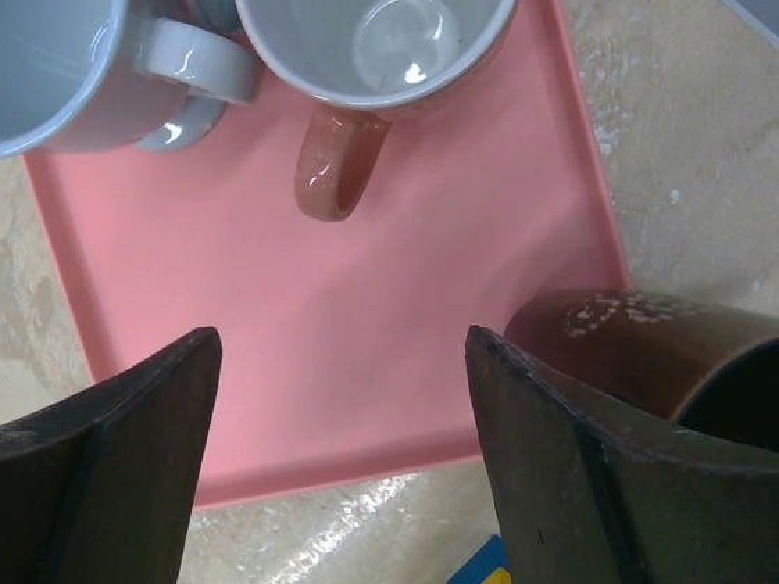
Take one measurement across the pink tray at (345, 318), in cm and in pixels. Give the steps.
Real size ≈ 22.2 cm
Opposite edges: (93, 376), (598, 157)
Size in pixels = √((598 − 93)² + (376 − 157)²) = 550 px
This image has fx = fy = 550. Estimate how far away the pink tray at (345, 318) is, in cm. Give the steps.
Depth = focal length × real size ÷ size in pixels = 550 × 22.2 ÷ 550 = 22.2 cm
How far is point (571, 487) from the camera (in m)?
0.081
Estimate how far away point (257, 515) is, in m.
0.243
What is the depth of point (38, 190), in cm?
23.2
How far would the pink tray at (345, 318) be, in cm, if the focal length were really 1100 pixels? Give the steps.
Depth = focal length × real size ÷ size in pixels = 1100 × 22.2 ÷ 550 = 44.4 cm
